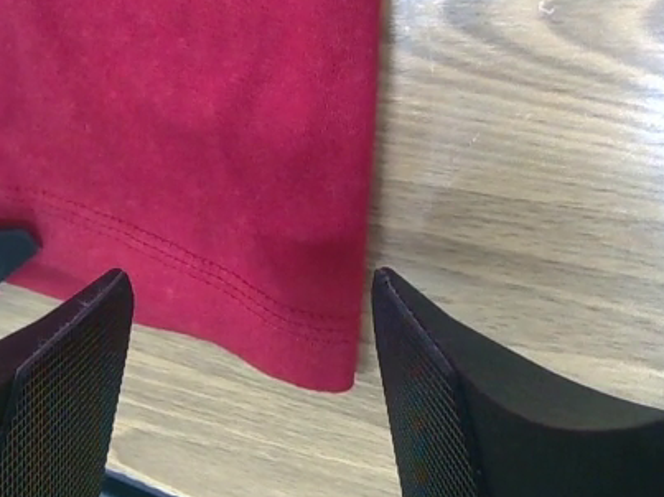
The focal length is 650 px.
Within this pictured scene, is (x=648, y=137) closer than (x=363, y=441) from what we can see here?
Yes

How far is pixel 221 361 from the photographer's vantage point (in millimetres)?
216

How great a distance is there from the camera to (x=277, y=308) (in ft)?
0.616

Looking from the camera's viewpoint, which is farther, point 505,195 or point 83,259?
point 83,259

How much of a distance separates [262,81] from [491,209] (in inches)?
2.59

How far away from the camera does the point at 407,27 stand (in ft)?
0.495

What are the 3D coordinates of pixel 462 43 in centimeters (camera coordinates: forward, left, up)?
(14.8, -3.0, 4.7)

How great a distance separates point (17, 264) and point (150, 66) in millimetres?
84

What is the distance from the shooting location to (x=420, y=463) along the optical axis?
0.105m

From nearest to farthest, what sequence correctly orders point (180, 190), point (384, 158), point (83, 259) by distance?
point (384, 158) < point (180, 190) < point (83, 259)

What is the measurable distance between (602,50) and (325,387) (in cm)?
11.7

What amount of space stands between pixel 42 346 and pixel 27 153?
123mm

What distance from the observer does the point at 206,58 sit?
16.7cm

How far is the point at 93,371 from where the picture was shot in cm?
11.5

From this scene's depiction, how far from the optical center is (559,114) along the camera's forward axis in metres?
0.147

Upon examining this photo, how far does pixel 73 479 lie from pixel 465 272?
0.347ft

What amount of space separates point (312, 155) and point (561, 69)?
0.203 feet

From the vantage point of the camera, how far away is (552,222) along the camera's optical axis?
158 millimetres

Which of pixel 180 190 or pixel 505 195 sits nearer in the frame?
pixel 505 195

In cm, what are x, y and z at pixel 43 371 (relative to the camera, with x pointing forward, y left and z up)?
(9.2, 4.2, -1.8)

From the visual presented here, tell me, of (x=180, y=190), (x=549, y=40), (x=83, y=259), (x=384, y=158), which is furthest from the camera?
(x=83, y=259)

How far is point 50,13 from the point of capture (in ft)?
0.580

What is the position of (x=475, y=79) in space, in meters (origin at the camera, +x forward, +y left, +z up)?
(0.150, -0.033, 0.039)
